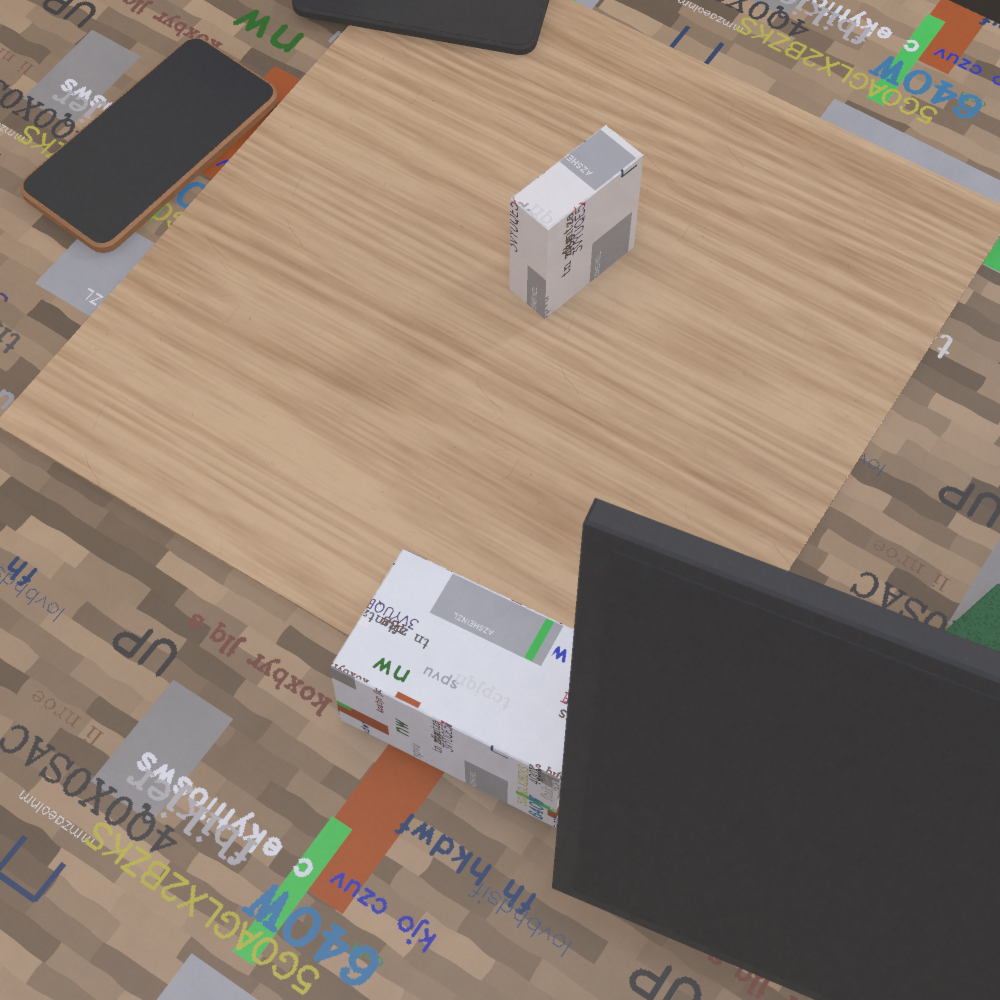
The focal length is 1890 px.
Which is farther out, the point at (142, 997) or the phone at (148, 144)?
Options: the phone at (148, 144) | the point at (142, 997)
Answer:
the phone at (148, 144)
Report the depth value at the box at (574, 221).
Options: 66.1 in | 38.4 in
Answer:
38.4 in
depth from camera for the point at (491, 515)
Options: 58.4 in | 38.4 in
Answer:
38.4 in
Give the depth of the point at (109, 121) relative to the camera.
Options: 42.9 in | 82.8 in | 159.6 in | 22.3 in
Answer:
42.9 in
